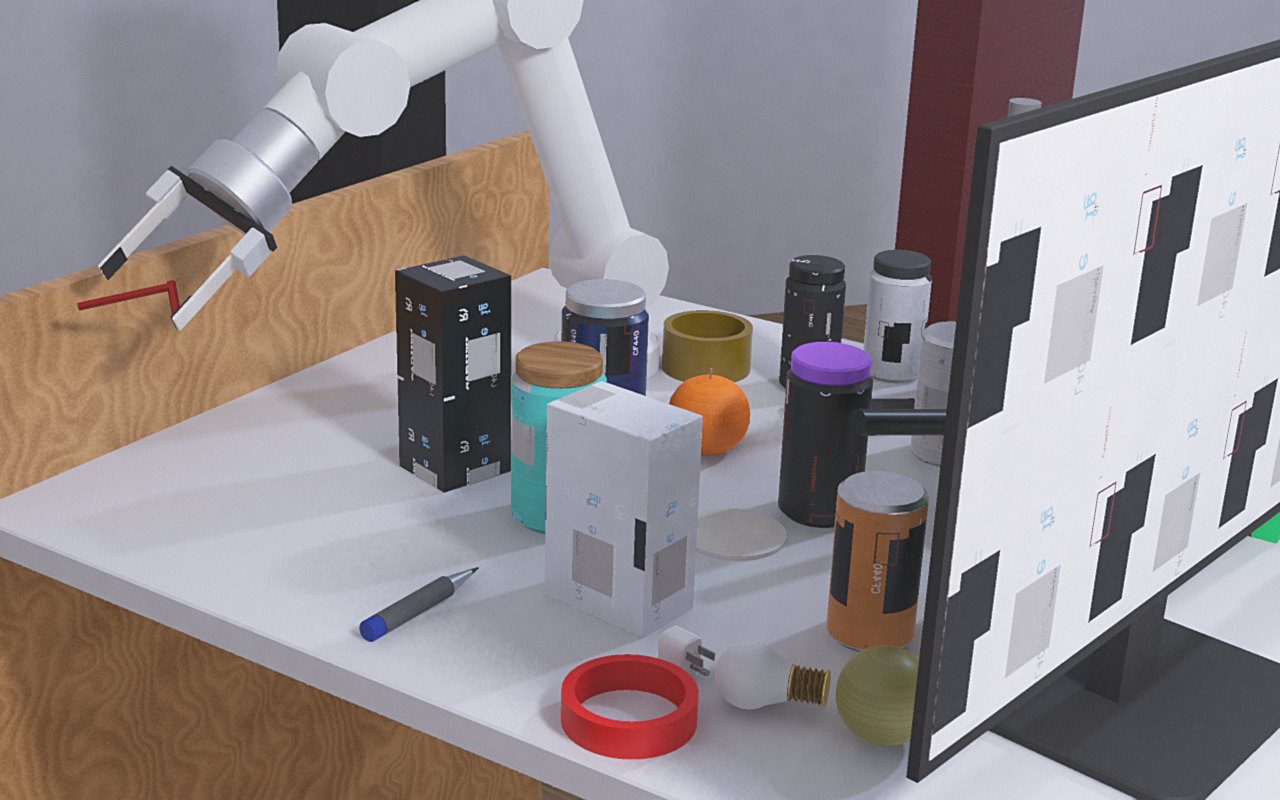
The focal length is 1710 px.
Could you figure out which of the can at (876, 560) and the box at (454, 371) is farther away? The box
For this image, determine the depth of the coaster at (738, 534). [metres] Approximately 1.43 m
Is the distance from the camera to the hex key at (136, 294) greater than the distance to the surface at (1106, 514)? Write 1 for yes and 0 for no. 1
